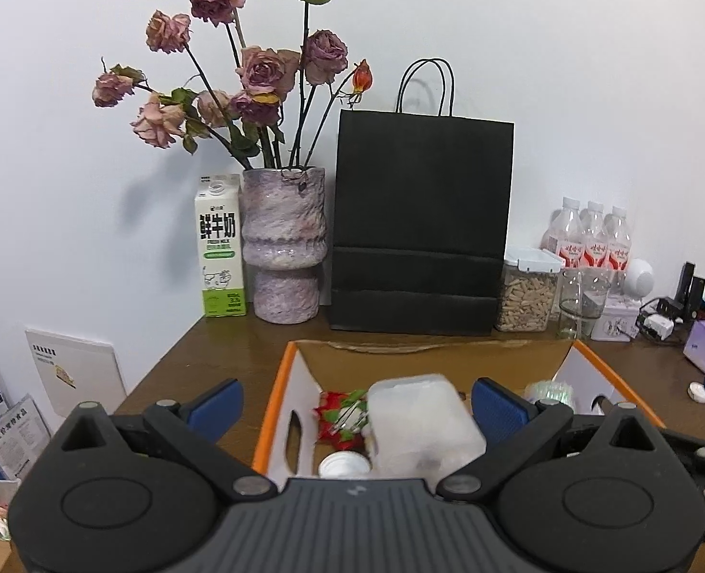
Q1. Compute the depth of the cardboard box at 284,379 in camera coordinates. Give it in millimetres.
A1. 303 mm

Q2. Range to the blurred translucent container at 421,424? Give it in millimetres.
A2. 211 mm

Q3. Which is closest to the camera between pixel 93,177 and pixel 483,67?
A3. pixel 483,67

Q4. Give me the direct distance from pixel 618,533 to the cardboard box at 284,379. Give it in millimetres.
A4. 290 mm

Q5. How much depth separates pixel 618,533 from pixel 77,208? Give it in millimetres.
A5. 610 mm

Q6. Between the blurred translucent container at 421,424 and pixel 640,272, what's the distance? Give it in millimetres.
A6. 636 mm

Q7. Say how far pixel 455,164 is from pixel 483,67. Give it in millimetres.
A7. 230 mm

